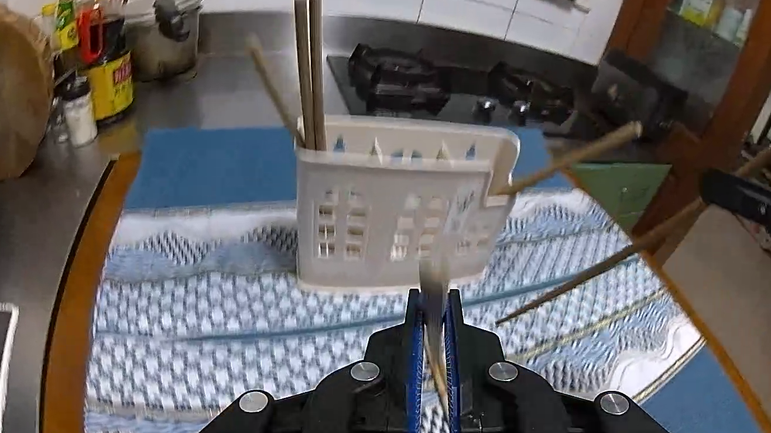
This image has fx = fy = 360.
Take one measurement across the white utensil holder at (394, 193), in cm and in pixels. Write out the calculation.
Actual size ≈ 15.3 cm
Edge pixels: (404, 287), (408, 120)
Apparent size = sqrt((408 - 404)^2 + (287 - 120)^2) = 167 px
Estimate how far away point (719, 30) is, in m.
0.892
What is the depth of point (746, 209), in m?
0.126
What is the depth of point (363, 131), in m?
0.293
